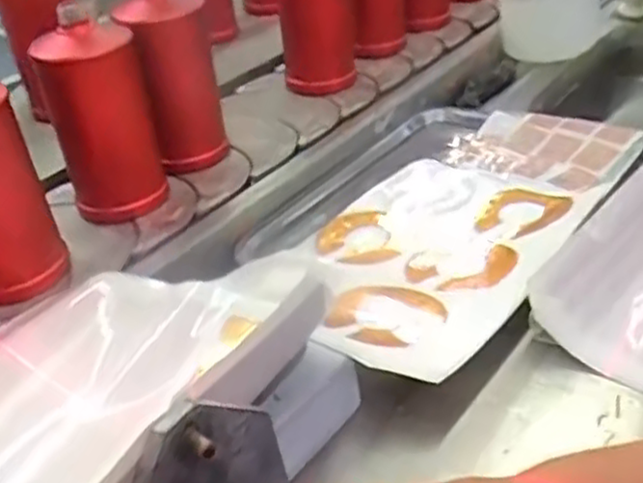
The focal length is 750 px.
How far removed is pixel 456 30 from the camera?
103.5 centimetres

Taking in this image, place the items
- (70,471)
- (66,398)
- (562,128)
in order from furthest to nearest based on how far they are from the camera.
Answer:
(562,128), (66,398), (70,471)

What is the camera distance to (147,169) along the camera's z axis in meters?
0.73

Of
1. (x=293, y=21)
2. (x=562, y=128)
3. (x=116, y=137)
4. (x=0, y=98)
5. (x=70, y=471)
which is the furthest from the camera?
(x=293, y=21)

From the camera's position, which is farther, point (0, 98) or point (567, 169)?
point (567, 169)

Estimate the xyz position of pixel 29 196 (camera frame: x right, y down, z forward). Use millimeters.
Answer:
(-235, -36, 606)

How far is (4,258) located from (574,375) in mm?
444

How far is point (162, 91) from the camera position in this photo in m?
0.72

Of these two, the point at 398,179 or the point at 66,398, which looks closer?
the point at 66,398

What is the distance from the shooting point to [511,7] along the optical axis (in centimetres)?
94.1

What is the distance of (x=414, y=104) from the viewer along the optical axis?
0.85 m

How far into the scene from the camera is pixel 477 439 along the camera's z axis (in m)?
0.47

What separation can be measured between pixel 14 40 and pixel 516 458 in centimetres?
74.3

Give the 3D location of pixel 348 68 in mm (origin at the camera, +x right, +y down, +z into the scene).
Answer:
(35, -221, 959)

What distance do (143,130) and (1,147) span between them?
0.16 meters

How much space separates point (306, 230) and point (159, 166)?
0.545ft

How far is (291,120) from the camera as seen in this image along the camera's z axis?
843 mm

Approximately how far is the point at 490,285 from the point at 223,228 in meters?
0.23

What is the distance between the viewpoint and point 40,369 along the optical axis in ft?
1.66

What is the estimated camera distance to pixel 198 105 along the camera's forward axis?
756 millimetres

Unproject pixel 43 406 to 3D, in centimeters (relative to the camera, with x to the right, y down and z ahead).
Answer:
(-17.6, 10.5, 47.9)

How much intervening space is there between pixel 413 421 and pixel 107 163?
0.38 m

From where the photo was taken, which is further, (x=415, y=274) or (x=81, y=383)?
(x=415, y=274)
